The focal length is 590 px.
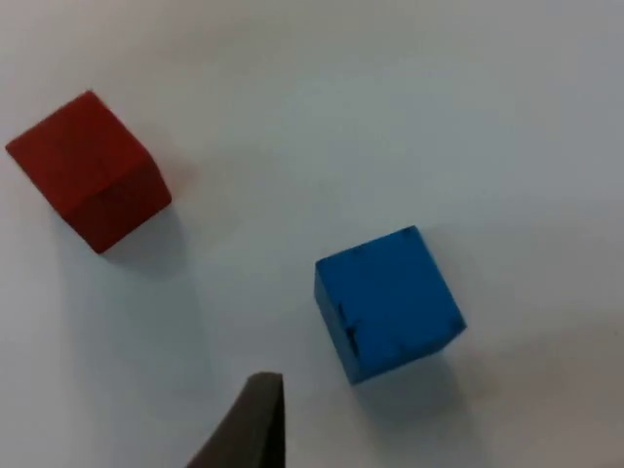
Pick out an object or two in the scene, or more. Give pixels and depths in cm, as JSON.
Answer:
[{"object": "blue cube", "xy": [389, 303], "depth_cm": 24.8}, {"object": "red cube", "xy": [93, 171], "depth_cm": 26.7}]

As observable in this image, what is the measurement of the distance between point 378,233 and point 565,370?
0.113 meters

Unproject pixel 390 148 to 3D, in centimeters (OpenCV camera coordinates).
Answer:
(4.5, -5.8, 33.4)

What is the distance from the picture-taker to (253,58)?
354mm

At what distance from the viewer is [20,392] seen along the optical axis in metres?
0.279

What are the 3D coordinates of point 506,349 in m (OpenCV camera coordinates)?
(0.096, 0.048, 0.293)

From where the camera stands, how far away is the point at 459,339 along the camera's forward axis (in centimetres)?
29.5

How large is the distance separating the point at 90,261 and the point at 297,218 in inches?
4.26

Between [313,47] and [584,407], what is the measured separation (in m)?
0.246

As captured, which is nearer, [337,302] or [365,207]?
[337,302]

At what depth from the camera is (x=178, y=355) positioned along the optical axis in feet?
0.942

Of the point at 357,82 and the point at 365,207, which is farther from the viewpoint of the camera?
the point at 357,82

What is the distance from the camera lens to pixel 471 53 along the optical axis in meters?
0.360

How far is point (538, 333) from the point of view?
0.297m

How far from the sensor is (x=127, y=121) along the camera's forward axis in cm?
33.5

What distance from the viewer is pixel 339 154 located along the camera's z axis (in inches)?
13.05

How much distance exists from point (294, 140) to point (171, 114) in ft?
0.236

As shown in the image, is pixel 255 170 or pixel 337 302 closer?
pixel 337 302
